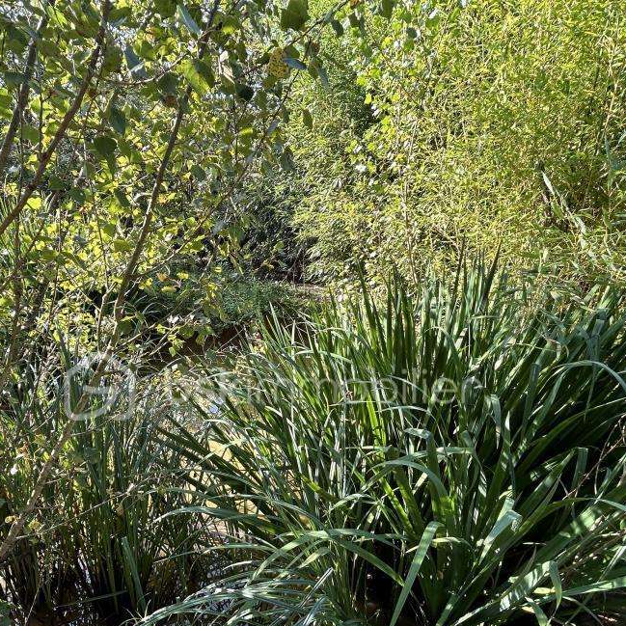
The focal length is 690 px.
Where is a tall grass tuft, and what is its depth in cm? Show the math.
Position in the image: (111, 524)
Edges: (73, 620), (156, 396)
Apparent span = √((156 - 73)² + (620 - 396)²) = 239 px
Actual span ≈ 75.0 cm
Depth = focal length · actual span / apparent span = 690 · 75.0 / 239 = 216.5 cm
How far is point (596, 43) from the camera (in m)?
2.721
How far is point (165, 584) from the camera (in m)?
2.193
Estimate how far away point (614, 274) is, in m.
2.487
